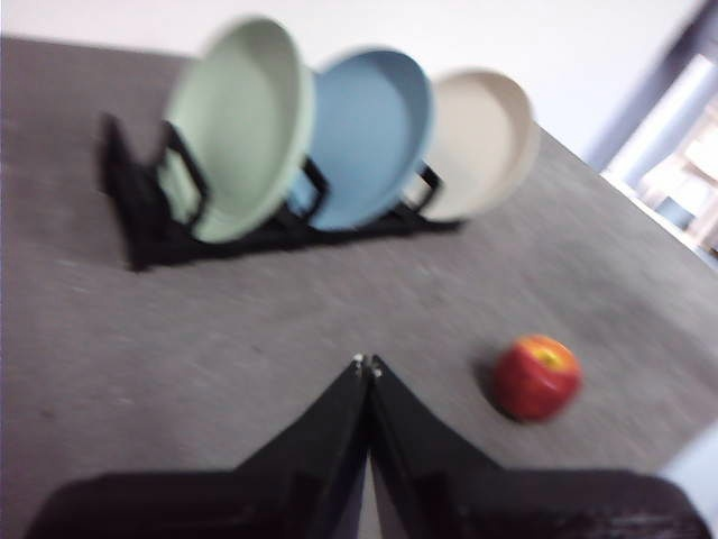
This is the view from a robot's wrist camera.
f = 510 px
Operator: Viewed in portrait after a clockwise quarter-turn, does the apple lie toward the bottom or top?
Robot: bottom
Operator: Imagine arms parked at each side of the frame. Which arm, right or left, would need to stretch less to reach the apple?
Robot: right
